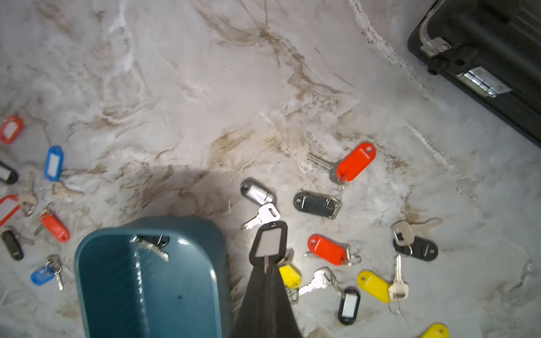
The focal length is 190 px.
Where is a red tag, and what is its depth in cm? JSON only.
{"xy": [361, 156], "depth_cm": 21.3}
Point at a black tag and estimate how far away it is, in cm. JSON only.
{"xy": [423, 250], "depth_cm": 21.7}
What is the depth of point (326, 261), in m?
0.24
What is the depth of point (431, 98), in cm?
19.8
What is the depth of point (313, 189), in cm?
22.7
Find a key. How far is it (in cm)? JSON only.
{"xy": [399, 289], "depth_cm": 22.8}
